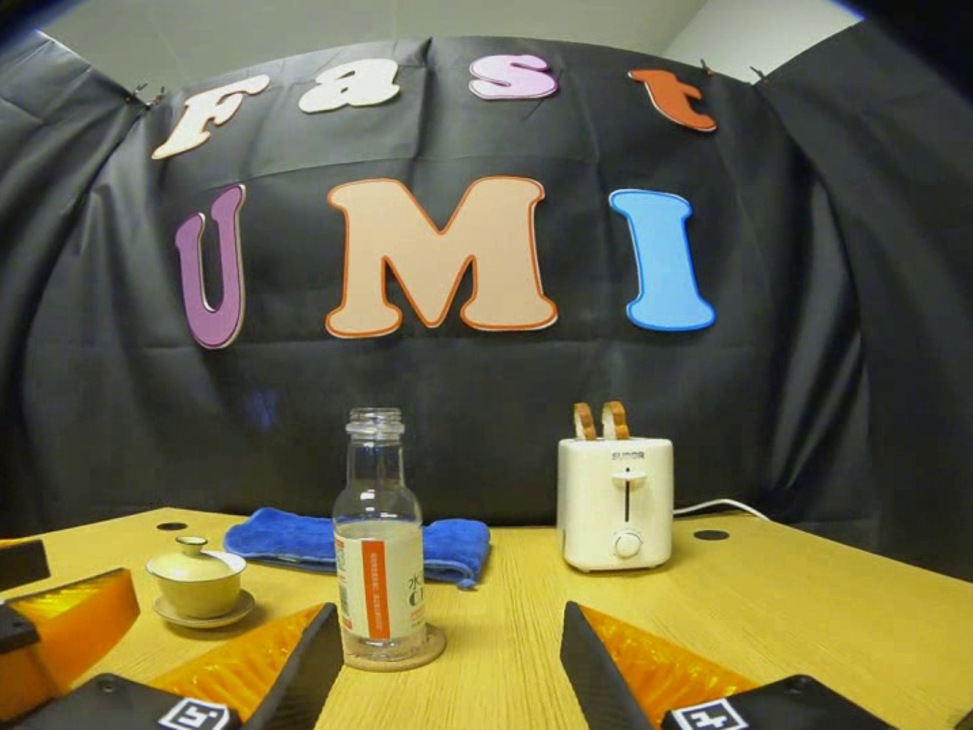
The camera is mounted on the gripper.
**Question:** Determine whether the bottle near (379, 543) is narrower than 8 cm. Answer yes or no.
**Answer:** yes

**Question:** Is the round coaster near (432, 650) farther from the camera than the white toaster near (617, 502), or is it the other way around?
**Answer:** The farther one is the white toaster.

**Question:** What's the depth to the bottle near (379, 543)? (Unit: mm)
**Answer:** Close to 279 mm.

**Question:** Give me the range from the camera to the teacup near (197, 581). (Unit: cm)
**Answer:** It's 28.8 cm away.

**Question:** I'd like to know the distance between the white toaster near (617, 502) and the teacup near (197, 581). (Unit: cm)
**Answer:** About 44.4 cm apart.

